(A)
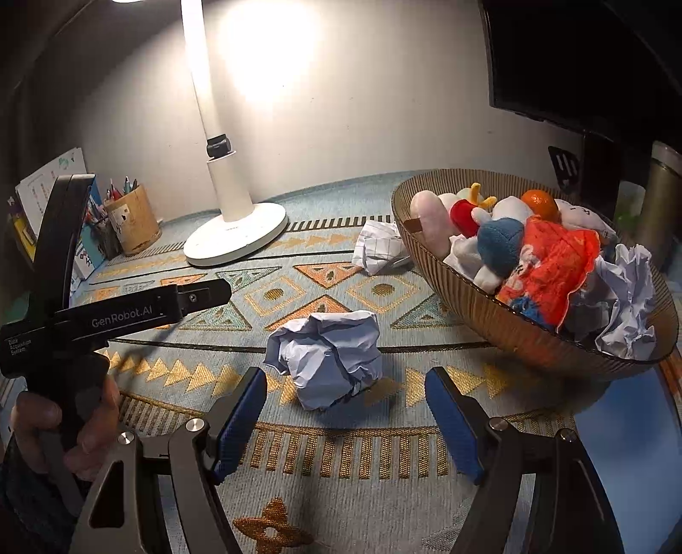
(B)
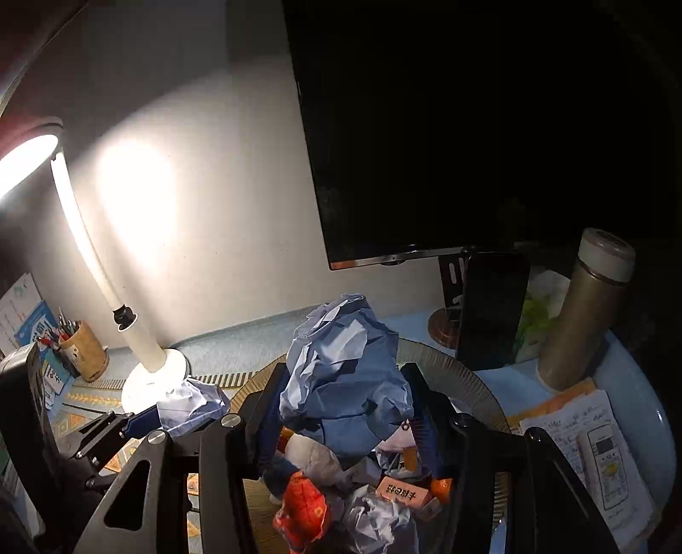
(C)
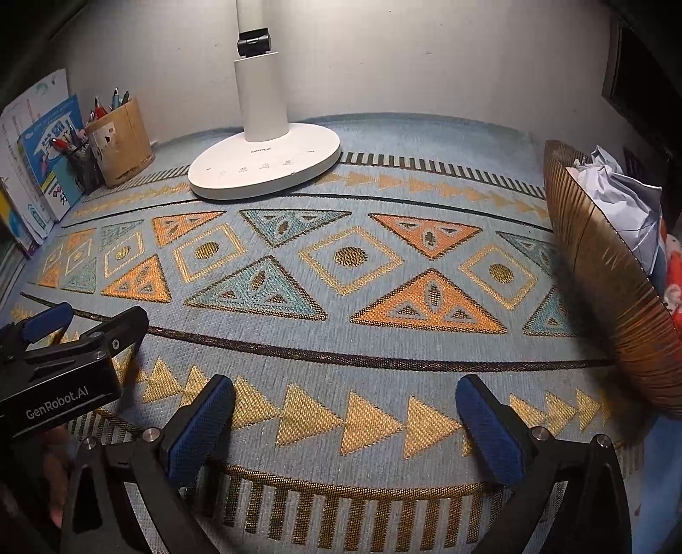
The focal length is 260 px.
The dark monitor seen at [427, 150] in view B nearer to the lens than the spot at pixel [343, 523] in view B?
No.
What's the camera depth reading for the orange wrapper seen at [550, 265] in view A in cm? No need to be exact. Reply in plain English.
The camera sees the orange wrapper seen at [550, 265] in view A at a depth of 11 cm.
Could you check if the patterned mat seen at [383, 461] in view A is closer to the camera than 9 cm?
No.
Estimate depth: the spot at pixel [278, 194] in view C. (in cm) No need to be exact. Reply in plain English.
The spot at pixel [278, 194] in view C has a depth from the camera of 20 cm.
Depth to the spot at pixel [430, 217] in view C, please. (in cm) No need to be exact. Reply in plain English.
The distance from the camera to the spot at pixel [430, 217] in view C is 18 cm.
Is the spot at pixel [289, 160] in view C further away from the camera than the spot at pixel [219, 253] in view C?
Yes.
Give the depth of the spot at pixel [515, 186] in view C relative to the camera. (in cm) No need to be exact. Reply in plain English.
The spot at pixel [515, 186] in view C lies at roughly 22 cm from the camera.
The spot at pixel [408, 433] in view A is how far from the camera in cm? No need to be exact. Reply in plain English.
Looking through the camera, the spot at pixel [408, 433] in view A is about 13 cm away.
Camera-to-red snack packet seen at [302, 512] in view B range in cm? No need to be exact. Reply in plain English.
The red snack packet seen at [302, 512] in view B appears at a camera distance of 14 cm.
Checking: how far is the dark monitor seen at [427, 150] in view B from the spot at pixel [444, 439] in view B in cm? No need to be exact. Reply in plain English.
The direct distance between the dark monitor seen at [427, 150] in view B and the spot at pixel [444, 439] in view B works out to 20 cm.
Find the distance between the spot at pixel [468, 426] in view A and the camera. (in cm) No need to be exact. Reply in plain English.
The distance from the camera to the spot at pixel [468, 426] in view A is 7 cm.
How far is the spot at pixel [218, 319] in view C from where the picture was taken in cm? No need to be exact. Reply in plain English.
The camera is separated from the spot at pixel [218, 319] in view C by 13 cm.
